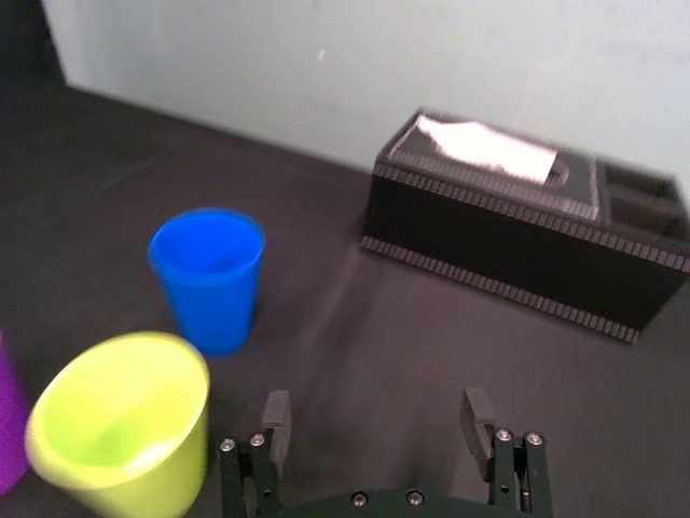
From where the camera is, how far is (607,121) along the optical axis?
0.609 metres

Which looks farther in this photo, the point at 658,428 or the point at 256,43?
the point at 256,43

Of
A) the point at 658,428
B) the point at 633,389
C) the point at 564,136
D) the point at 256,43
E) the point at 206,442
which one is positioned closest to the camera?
the point at 206,442

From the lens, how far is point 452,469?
0.248m

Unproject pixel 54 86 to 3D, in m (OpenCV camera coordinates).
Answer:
(-0.413, -0.251, 0.590)

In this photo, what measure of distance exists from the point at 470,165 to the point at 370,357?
171 mm

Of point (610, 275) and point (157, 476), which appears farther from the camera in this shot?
point (610, 275)

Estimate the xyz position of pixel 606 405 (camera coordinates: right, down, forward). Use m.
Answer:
(0.181, 0.098, 0.296)

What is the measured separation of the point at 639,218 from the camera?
0.335 meters

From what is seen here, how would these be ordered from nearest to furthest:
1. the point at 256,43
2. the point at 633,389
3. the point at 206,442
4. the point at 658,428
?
1. the point at 206,442
2. the point at 658,428
3. the point at 633,389
4. the point at 256,43

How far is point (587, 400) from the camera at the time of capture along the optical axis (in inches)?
11.68

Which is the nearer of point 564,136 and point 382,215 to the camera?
point 382,215

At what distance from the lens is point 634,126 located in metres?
0.601

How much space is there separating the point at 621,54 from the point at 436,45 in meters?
0.249

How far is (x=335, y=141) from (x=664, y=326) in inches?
23.48

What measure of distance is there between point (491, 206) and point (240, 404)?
223 millimetres

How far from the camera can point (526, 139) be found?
38.5cm

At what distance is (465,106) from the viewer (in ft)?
2.206

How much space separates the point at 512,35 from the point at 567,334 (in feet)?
1.502

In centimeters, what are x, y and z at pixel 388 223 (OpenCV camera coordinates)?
(3.4, -3.6, 36.2)

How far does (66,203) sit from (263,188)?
0.611 feet

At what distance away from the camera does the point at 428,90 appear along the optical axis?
0.679m

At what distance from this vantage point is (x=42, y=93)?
1.870ft
